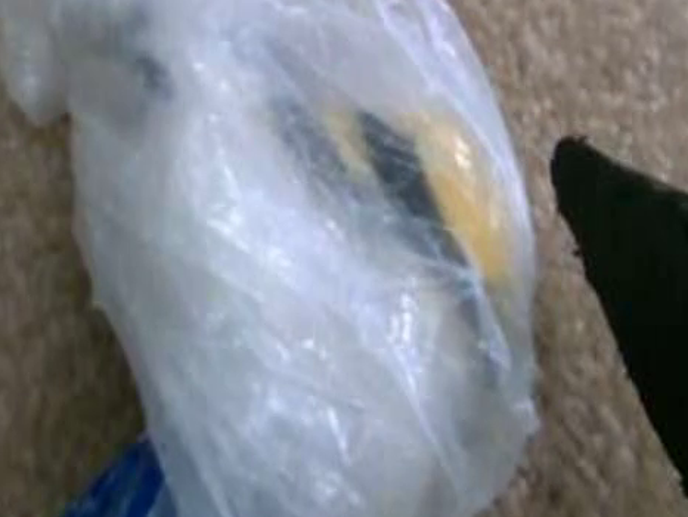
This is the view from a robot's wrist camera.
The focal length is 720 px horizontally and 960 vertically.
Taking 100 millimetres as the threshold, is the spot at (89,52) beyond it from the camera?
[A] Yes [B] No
B
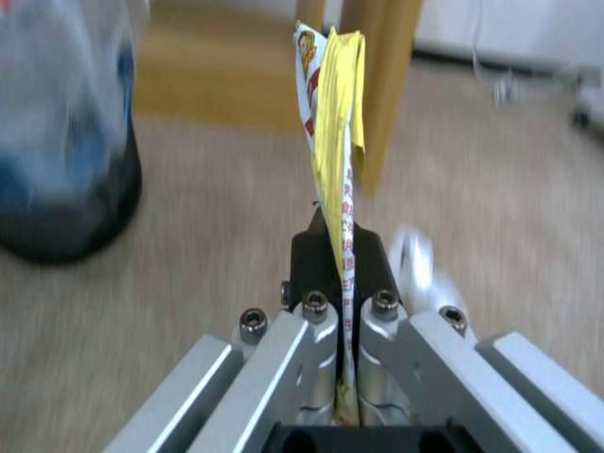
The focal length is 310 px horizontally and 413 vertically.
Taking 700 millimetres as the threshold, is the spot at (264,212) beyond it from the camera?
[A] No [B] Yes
A
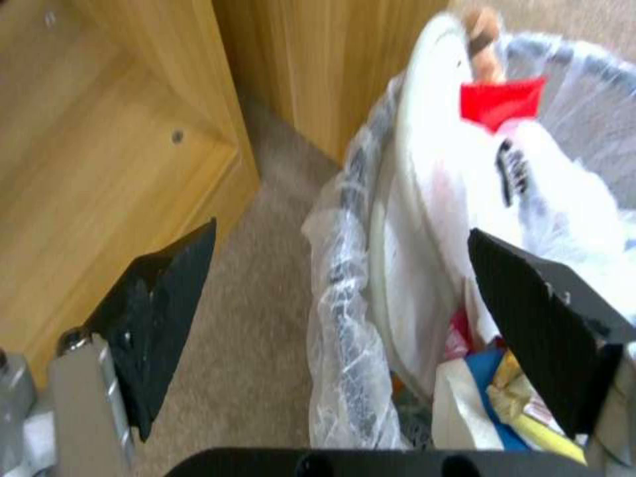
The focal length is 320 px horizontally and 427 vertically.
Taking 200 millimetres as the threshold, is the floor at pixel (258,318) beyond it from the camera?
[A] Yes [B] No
A
